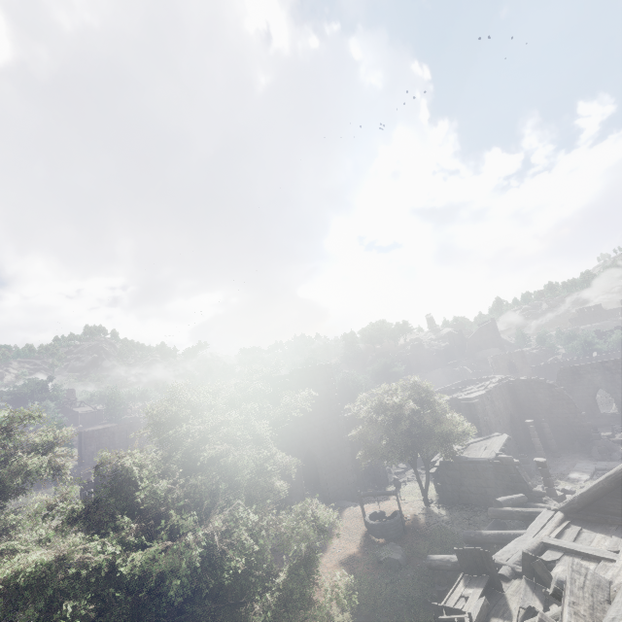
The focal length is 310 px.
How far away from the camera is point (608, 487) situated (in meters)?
10.5

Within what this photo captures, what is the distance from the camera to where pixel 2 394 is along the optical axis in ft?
219

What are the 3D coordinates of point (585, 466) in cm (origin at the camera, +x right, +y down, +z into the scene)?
(2156, 1225, 2442)

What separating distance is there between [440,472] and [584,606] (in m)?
18.3

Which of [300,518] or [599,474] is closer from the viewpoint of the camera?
[300,518]

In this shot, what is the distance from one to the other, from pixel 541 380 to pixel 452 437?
20.1 metres

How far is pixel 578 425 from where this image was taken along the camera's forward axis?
29.5 m

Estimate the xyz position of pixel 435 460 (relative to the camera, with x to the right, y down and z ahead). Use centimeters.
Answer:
(919, 1097, 2288)

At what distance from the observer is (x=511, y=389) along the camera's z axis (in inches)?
1319

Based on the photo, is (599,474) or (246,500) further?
(599,474)

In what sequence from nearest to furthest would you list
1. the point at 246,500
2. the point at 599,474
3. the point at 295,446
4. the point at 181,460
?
the point at 246,500 → the point at 181,460 → the point at 295,446 → the point at 599,474

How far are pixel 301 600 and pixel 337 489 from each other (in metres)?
17.6

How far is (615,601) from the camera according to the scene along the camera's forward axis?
322 centimetres

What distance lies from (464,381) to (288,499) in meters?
36.0

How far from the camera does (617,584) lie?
378 cm

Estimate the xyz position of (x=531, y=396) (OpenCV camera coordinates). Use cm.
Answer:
(2294, 886, 3241)

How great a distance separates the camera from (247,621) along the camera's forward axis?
6.59 meters

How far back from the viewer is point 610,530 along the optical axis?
33.3 feet

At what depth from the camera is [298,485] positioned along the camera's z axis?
21.0 metres

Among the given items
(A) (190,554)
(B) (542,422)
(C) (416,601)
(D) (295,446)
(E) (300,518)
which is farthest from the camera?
(B) (542,422)

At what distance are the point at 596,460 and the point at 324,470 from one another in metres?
23.3

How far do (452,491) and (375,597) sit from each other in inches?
379

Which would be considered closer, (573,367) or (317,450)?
(317,450)
